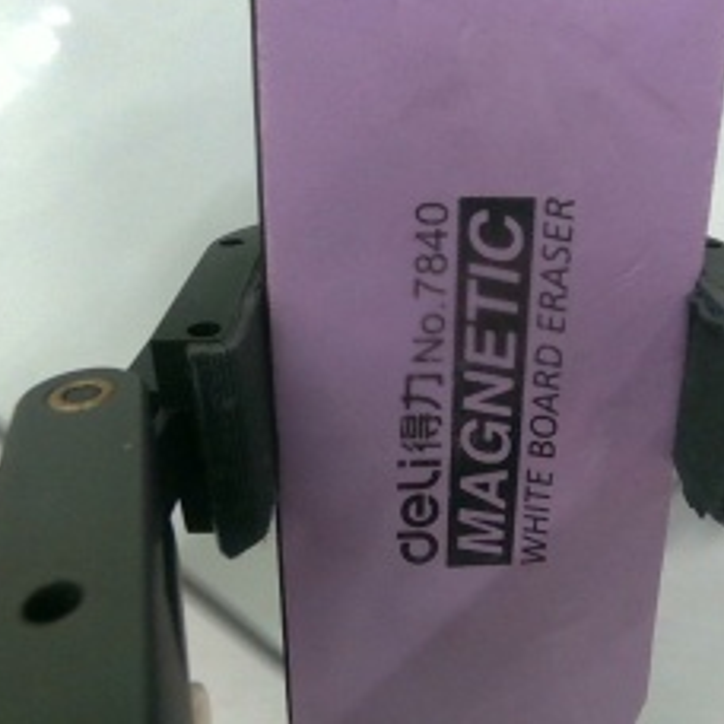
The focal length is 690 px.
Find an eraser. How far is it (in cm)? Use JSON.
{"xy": [493, 328], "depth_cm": 9.1}
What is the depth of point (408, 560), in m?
0.100
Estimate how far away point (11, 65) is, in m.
0.127
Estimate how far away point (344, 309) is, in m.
0.090
